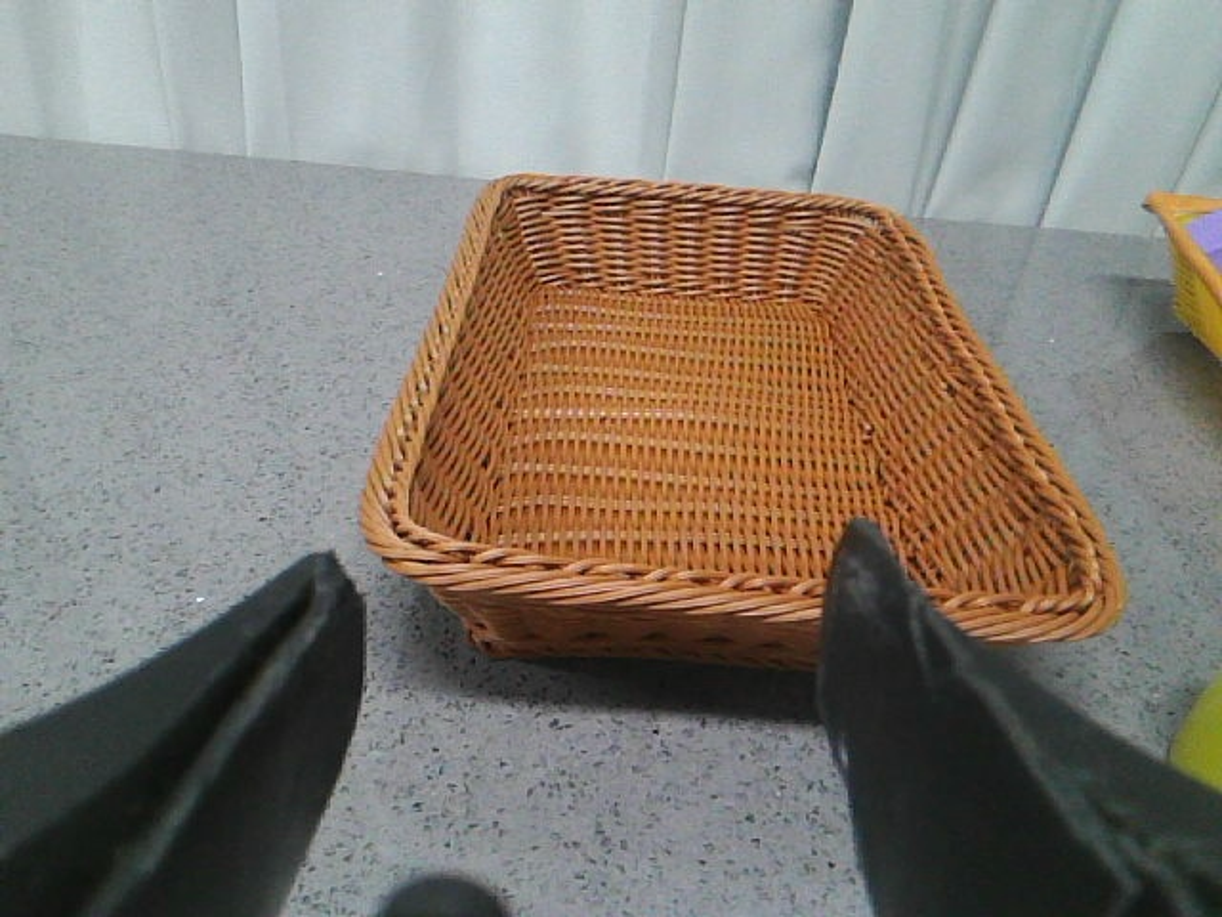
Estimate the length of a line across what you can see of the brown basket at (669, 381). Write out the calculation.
Physical size ≈ 24.2 cm
Edge pixels: (391, 411), (1038, 434)
Size in pixels = √((1038 − 391)² + (434 − 411)²) = 647 px
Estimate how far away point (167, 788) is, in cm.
7.1
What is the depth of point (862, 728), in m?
0.10
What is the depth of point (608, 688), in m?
0.32
